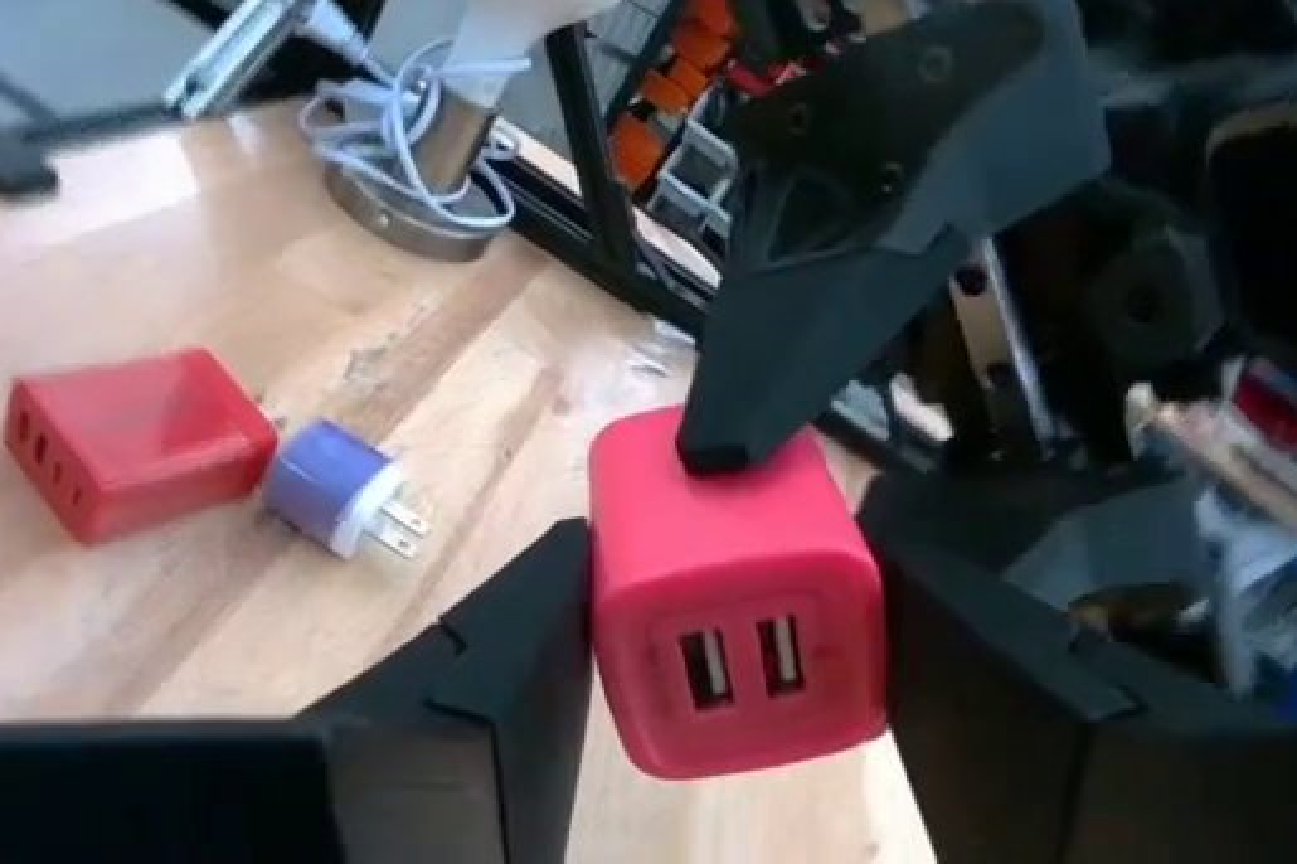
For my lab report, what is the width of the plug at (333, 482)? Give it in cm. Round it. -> 3 centimetres.
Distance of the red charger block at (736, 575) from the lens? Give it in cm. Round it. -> 8 centimetres.
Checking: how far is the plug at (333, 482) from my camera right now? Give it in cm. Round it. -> 25 centimetres.
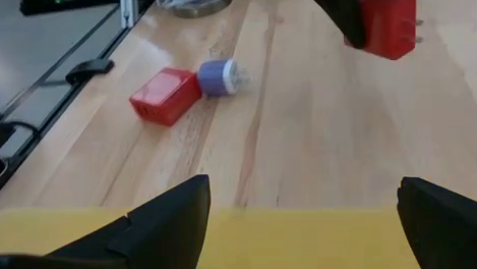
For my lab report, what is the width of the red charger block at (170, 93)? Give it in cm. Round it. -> 7 centimetres.
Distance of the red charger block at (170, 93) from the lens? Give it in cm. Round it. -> 31 centimetres.
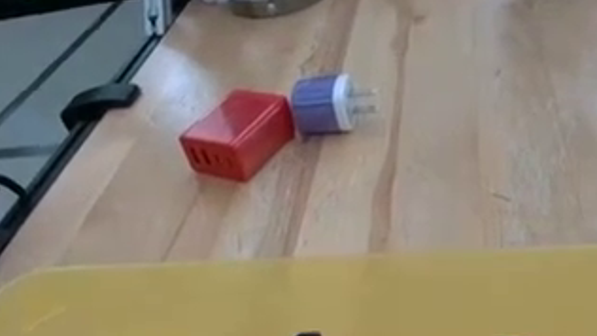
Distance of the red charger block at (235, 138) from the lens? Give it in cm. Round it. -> 35 centimetres.
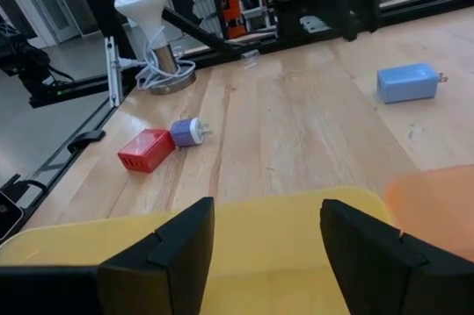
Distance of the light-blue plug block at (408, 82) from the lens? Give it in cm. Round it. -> 32 centimetres.
